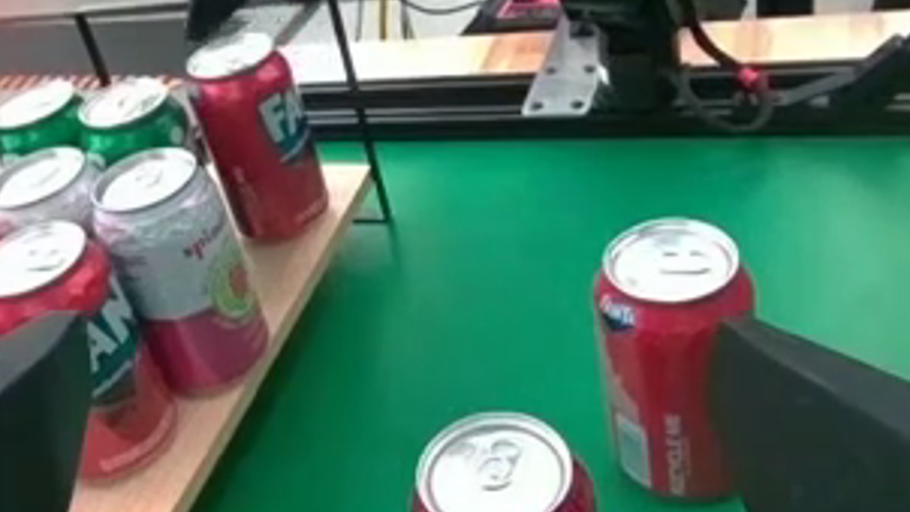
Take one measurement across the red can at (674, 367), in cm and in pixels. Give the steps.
Physical size: about 12.8 cm
Edges: (674, 221), (674, 498)
Size in the image = 498 - 221 = 277 px
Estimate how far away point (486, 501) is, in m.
0.330
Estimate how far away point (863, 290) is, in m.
0.532
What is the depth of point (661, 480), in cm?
44.1
